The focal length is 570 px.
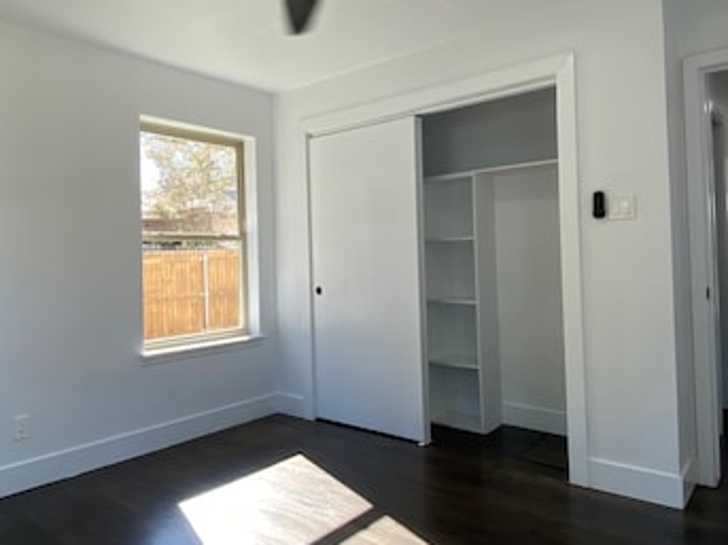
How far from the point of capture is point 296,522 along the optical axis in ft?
8.93

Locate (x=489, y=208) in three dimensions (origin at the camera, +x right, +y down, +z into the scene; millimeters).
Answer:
(898, -475, 4126)

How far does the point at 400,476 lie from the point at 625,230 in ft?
5.92

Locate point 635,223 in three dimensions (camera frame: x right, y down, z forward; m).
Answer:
(1.35, -0.25, 2.87)

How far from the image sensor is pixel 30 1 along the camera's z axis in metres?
2.72

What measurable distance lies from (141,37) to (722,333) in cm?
435

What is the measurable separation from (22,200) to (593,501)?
11.2 ft

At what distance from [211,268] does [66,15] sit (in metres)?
1.94

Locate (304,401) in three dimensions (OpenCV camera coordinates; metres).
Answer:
(-0.47, 0.99, 4.45)

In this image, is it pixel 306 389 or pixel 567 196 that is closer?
pixel 567 196

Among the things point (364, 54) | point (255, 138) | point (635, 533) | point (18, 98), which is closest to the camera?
point (635, 533)

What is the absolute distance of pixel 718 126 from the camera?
4.63 metres

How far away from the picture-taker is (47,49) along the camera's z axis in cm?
314

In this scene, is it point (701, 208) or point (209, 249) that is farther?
point (209, 249)

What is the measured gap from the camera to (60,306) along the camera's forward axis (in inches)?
128

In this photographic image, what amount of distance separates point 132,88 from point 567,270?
9.47ft

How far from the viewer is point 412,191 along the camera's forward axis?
12.4ft

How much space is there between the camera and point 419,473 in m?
3.31

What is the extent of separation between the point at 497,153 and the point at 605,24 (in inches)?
51.7

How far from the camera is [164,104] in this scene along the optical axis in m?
3.75

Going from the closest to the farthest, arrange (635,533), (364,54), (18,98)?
(635,533) < (18,98) < (364,54)

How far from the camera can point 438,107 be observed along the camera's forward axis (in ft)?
11.9
